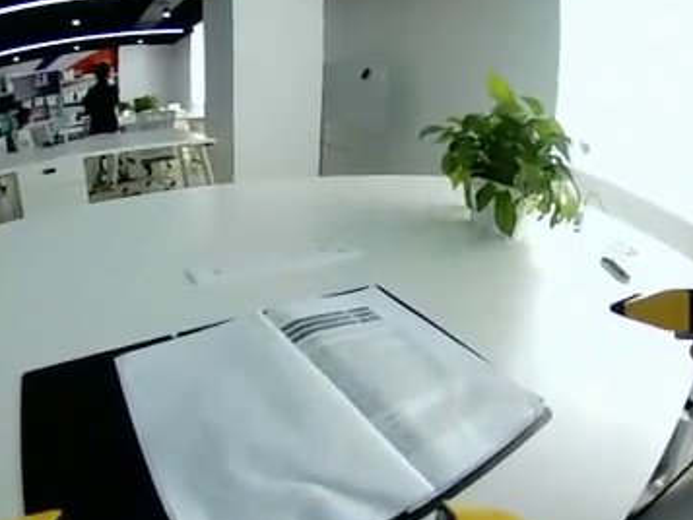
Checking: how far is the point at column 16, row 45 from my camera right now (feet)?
13.7 feet or so.
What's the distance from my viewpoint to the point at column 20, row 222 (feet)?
The point at column 20, row 222 sits about 2.7 feet away.
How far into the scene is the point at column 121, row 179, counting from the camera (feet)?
Roughly 13.0 feet.
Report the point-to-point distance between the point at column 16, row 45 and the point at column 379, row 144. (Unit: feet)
18.8 feet
